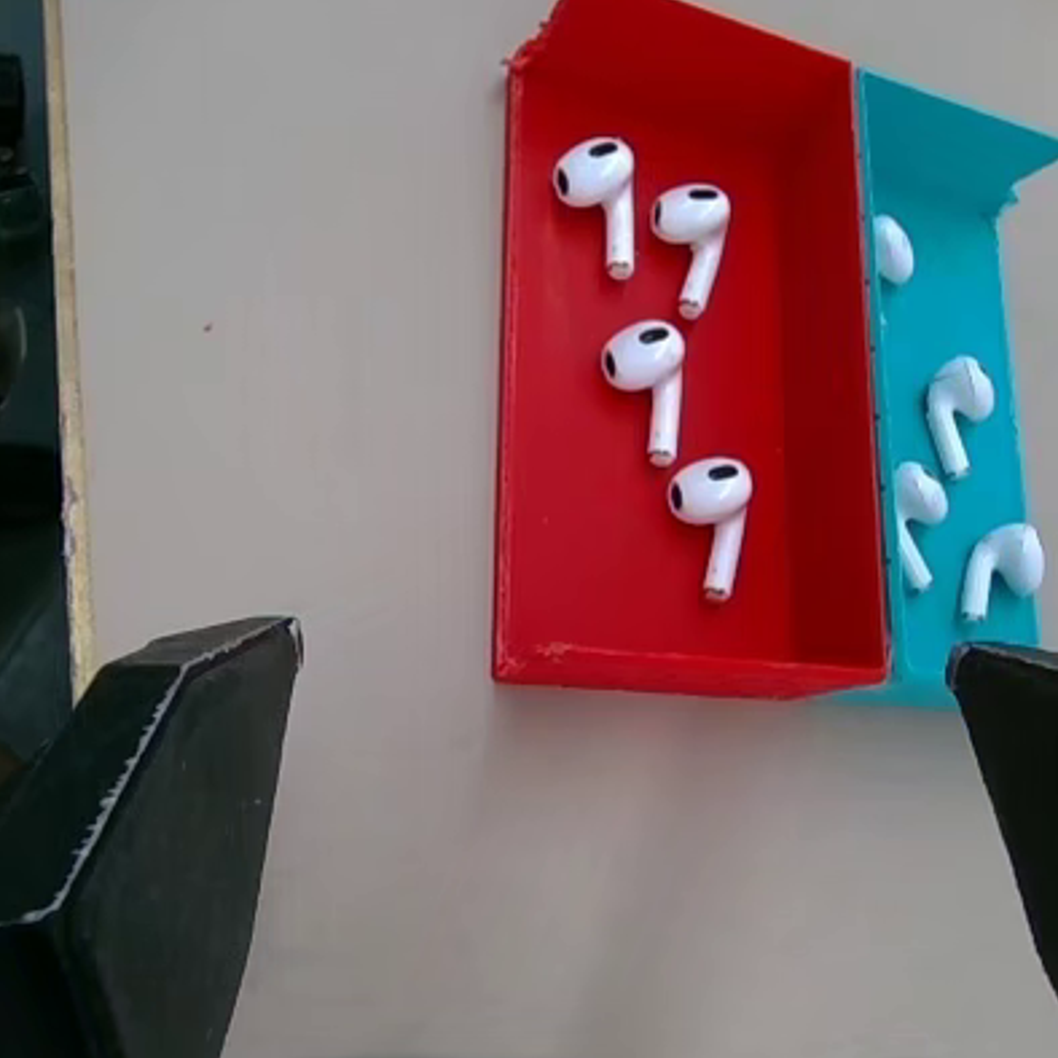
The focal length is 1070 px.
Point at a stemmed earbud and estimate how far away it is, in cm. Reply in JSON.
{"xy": [597, 170], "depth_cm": 23.5}
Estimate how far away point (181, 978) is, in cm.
7.1
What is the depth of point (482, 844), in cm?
20.8
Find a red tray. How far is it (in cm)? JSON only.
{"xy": [715, 100], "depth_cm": 25.6}
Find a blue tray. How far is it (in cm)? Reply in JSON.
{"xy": [941, 162], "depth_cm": 28.1}
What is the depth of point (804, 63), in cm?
24.6
